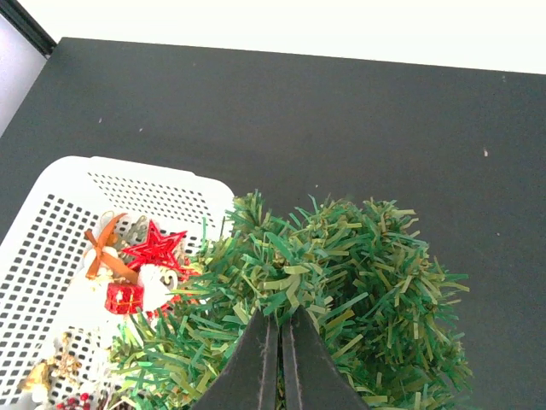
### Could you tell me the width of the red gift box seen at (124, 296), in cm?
4.2 cm

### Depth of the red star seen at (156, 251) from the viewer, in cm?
45.0 cm

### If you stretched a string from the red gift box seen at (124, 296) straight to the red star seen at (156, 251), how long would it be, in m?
0.072 m

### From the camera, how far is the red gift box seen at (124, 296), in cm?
40.1 cm

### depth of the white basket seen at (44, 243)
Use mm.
420 mm

